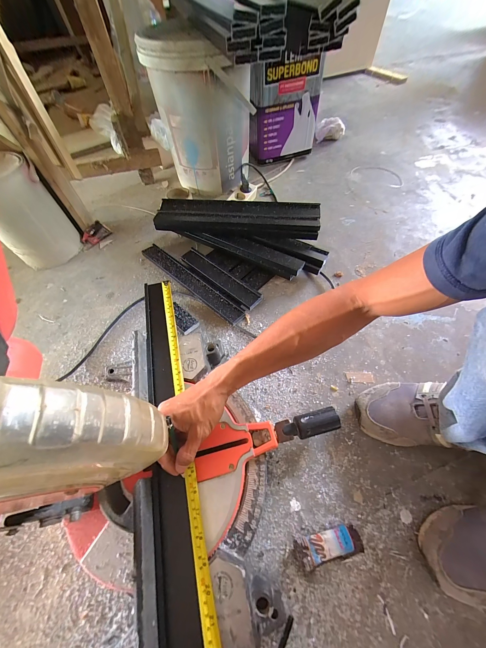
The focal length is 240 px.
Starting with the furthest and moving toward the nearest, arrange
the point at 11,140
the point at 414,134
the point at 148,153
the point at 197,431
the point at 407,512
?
the point at 414,134, the point at 148,153, the point at 11,140, the point at 407,512, the point at 197,431

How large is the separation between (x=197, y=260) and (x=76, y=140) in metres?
1.09

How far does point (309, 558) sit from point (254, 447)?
0.17 m

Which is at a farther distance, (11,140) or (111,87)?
(111,87)

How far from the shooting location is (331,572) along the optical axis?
353 mm

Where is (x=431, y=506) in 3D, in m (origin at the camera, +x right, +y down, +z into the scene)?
(0.304, 0.294, 0.387)

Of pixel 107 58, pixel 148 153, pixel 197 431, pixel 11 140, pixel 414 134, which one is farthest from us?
pixel 414 134

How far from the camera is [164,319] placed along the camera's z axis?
1.610 ft

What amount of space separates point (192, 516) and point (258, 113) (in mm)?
1092

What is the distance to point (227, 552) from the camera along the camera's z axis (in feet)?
1.08

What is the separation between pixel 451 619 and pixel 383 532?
0.11 m

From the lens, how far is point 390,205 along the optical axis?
30.95 inches

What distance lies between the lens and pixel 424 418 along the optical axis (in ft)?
1.30

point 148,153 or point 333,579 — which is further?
point 148,153

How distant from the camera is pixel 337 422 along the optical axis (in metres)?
0.41

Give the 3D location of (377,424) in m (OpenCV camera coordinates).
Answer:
(0.232, 0.174, 0.414)

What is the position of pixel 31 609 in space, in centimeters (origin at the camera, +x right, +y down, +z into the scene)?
(-30.0, 40.7, 34.1)

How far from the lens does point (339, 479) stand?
41.1cm

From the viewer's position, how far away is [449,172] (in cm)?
84.3

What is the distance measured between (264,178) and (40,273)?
80.7 cm

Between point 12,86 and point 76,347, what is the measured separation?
55.1 cm

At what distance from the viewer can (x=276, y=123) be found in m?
0.85
